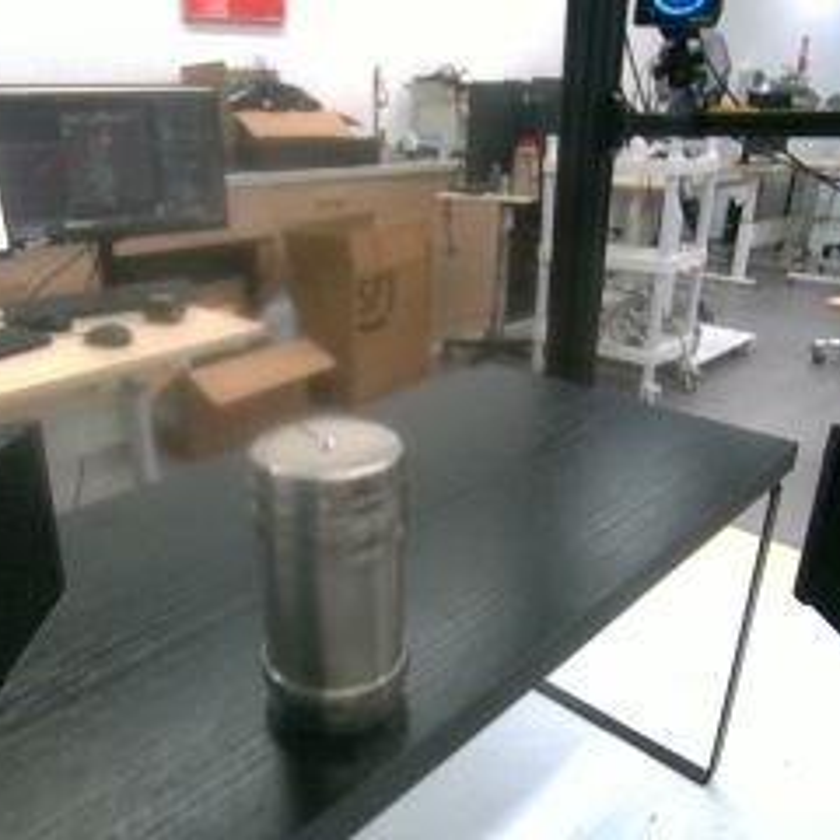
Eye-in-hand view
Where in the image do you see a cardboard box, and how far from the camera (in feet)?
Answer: (372,299), 9 ft
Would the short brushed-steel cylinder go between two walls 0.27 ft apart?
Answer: yes
